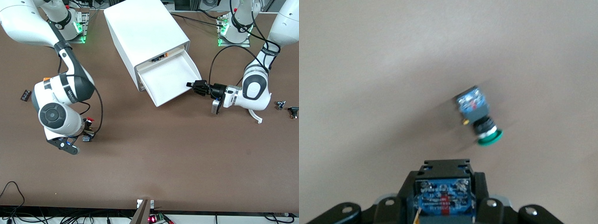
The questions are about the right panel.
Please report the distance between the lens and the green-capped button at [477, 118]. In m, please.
Roughly 0.299 m from the viewpoint.

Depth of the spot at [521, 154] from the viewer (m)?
Close to 0.347 m.

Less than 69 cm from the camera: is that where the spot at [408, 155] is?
yes

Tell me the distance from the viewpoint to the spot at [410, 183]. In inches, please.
5.6 in.

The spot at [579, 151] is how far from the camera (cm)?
I'd estimate 35.3 cm.

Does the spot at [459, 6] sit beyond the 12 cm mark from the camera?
yes

